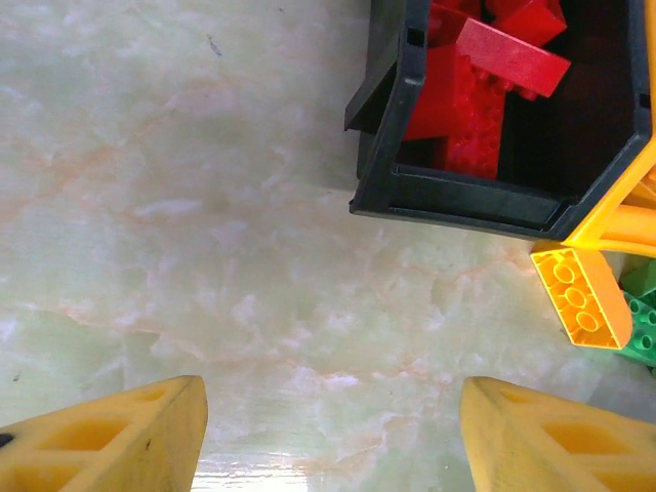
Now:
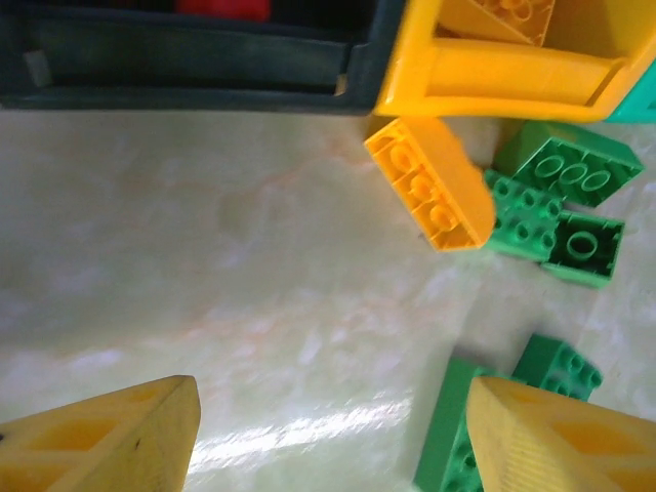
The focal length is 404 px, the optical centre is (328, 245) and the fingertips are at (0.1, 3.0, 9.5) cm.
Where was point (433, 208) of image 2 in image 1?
[580, 312]
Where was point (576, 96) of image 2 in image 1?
out of view
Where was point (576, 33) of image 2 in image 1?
out of view
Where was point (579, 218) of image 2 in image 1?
out of view
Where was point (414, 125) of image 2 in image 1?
[581, 254]
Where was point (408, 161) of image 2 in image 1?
[568, 275]
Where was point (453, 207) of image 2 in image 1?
[601, 316]
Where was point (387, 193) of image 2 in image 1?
[542, 293]
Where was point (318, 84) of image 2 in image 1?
[533, 223]
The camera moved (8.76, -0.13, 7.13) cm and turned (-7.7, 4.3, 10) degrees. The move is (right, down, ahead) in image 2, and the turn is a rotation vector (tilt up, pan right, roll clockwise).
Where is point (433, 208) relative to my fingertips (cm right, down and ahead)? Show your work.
Match in image 1: (580, 312)
Lens distortion: small
With the camera's turn undone = (580, 312) rotated by (7.7, -4.3, -10) degrees = (541, 216)
Disparity in x = 541 - 433 = 108 px
Pixels from centre = 541 - 328 = 213 px
Depth = (focal length * move right - pixels from centre * move ahead) / disparity = (404 * 8.76 - 213 * 7.13) / 108 = (3539.04 - 1518.69) / 108 = 2020.35 / 108 = 18.7 cm
Right of the camera = (x - centre x) * depth / focal length = (433 - 328) * 18.7 / 404 = 4.9 cm
Down from the camera = (y - centre y) * depth / focal length = (208 - 245) * 18.7 / 404 = -1.7 cm
Offset = (right, down, depth) - fingertips = (4.9, -1.7, 18.7) - (0.1, 3.0, 9.5) = (4.8, -4.7, 9.2) cm
Between the fingers? no
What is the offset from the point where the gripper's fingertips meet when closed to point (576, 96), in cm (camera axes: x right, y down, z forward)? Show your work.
Match in image 1: out of view, so can't triangulate
Depth: about 17.5 cm
Right of the camera: about 10.9 cm
Down from the camera: about -6.5 cm
Offset = (right, down, depth) - fingertips = (10.9, -6.5, 17.5) - (0.1, 3.0, 9.5) = (10.8, -9.5, 8.0) cm
Between the fingers? no
